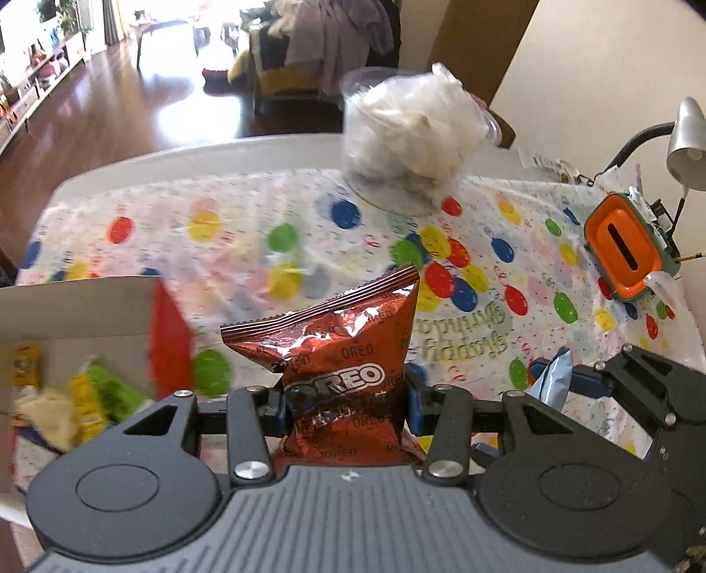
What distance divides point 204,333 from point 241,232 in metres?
0.142

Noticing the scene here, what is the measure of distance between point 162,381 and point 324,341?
0.166 meters

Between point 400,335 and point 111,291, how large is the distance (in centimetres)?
25.6

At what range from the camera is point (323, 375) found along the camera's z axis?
4.53 inches

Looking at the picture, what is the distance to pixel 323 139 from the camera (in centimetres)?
52.7

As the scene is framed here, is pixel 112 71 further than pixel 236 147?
Yes

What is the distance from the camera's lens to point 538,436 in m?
0.066

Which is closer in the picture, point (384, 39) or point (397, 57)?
point (384, 39)

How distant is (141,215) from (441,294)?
0.421 meters

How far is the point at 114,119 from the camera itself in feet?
5.412

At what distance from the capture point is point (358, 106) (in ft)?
1.205

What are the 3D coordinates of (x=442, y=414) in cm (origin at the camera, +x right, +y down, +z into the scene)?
(2.5, 3.3, 8.4)

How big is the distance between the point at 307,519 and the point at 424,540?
0.068 feet

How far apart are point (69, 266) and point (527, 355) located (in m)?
0.625

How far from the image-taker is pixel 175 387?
0.787ft

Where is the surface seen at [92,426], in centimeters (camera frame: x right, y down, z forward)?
(-23.2, 11.9, 21.2)

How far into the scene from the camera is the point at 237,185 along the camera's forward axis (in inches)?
17.34

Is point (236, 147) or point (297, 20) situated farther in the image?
point (297, 20)

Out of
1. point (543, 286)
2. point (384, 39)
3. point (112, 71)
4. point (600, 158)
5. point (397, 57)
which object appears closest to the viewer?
point (543, 286)

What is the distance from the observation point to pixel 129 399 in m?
0.257

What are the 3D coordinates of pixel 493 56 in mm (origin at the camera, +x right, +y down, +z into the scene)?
(1016, -1682, 1729)

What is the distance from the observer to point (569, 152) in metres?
0.786

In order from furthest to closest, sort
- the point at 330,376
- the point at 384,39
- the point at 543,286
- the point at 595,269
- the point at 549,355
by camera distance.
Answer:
the point at 384,39, the point at 595,269, the point at 543,286, the point at 549,355, the point at 330,376
